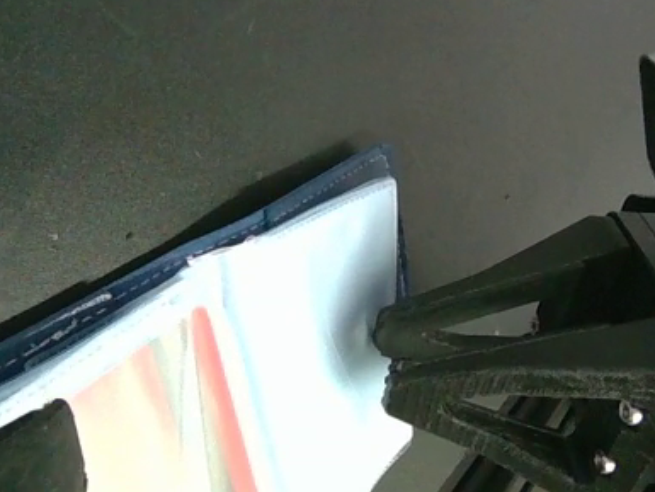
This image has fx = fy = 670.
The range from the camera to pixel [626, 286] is 19.6 centimeters.
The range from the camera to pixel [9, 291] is 12.4 centimeters.
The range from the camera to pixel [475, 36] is 26.3 centimeters.
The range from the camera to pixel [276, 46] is 17.3 centimeters.
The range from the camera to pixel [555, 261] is 19.5 centimeters.
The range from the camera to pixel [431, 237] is 24.5 centimeters.
